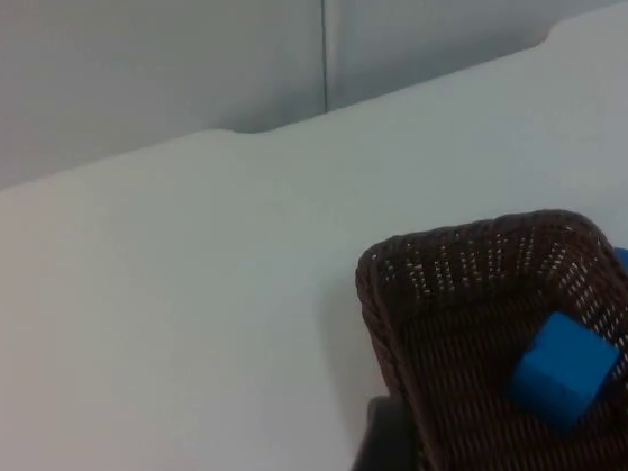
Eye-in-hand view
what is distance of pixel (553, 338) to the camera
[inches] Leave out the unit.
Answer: 18.1
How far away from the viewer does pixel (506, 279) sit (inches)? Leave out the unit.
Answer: 21.6
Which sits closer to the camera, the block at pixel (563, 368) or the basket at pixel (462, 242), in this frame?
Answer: block
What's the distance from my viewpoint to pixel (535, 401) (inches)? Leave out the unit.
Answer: 18.6
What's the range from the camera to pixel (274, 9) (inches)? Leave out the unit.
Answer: 25.2
